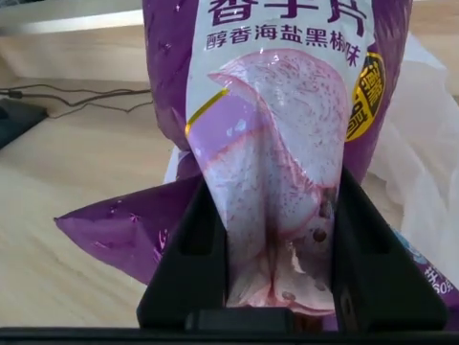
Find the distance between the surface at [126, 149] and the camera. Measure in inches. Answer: Close to 20.9 in.
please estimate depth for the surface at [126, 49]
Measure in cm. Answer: Depth: 68.2 cm.
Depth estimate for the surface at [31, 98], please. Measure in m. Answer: It's 0.789 m away.
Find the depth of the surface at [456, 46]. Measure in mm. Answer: 365 mm from the camera.
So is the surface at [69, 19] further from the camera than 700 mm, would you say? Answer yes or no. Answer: no
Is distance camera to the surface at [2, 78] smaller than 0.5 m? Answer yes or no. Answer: no
